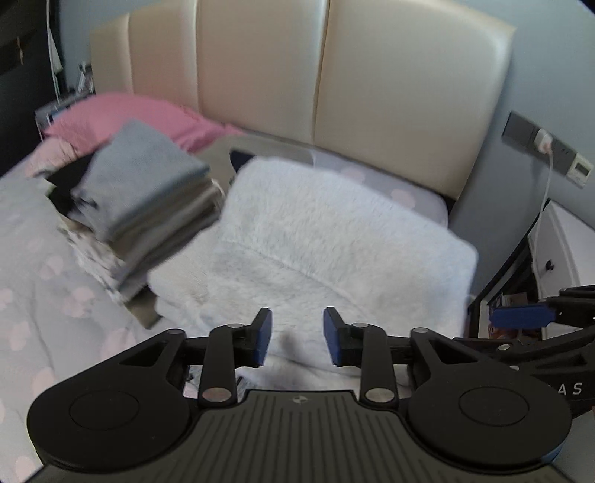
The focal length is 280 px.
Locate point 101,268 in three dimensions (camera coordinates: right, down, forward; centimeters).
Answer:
(-26.6, 2.5, 30.4)

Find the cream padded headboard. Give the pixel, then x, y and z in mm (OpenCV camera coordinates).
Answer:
[335,74], at (93, -458, 620)

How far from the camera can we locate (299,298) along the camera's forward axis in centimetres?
21.7

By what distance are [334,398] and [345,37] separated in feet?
2.459

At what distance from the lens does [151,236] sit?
0.326 meters

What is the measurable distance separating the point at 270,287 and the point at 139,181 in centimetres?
22.3

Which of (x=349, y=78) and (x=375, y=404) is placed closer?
(x=375, y=404)

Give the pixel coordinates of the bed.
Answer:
(45, 282)

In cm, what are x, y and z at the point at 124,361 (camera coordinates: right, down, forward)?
(-5.5, 3.5, 6.9)

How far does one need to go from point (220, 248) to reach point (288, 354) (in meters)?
0.109

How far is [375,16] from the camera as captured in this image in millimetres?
470

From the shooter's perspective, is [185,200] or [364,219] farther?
[185,200]

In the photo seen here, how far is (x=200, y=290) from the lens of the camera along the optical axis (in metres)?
0.216

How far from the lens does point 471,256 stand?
0.283 meters

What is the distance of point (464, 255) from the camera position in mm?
274

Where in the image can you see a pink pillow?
(126, 115)

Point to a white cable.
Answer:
[549,178]

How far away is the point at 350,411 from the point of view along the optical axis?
2.19 inches

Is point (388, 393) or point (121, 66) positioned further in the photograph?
point (121, 66)

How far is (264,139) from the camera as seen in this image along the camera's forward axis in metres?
0.667

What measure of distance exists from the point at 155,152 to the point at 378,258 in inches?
12.75
